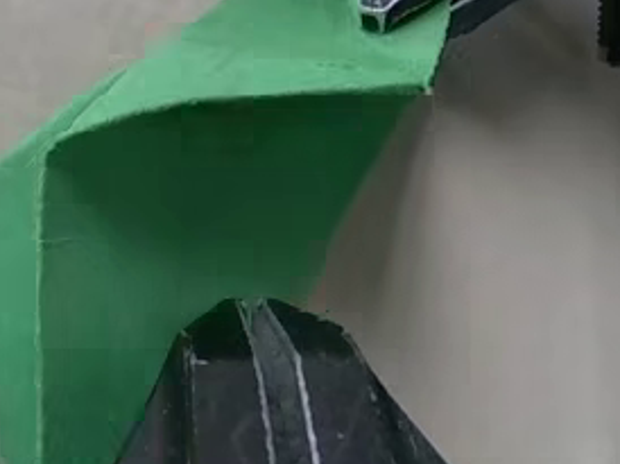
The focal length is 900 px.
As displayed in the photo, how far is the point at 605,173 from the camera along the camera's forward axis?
222mm

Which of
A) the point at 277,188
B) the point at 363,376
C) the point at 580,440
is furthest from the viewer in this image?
the point at 580,440

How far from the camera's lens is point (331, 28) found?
0.497 feet

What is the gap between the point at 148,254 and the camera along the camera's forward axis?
4.09 inches

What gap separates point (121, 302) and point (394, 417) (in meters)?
0.04

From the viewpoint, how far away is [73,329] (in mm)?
94

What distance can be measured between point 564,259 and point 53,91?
115mm

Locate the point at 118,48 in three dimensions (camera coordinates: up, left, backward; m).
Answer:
(0.027, 0.028, -0.131)

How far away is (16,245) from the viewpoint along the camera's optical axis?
0.10 m

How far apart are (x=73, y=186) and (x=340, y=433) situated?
5.0 centimetres

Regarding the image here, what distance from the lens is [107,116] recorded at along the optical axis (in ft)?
0.35

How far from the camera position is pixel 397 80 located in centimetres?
14.0

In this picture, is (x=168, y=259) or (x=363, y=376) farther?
(x=168, y=259)

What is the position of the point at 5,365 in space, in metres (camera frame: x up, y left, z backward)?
(-0.014, 0.032, -0.091)

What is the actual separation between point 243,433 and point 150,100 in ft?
0.19

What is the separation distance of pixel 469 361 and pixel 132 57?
7.3 cm

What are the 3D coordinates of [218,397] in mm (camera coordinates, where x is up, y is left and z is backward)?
(-13, 7, -70)

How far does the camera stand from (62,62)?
0.399ft

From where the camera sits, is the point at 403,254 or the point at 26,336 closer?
the point at 26,336

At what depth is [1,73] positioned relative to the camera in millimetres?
113

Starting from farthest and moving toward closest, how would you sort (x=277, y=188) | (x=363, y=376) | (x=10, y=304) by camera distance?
(x=277, y=188)
(x=10, y=304)
(x=363, y=376)

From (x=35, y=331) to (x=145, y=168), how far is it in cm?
2.6
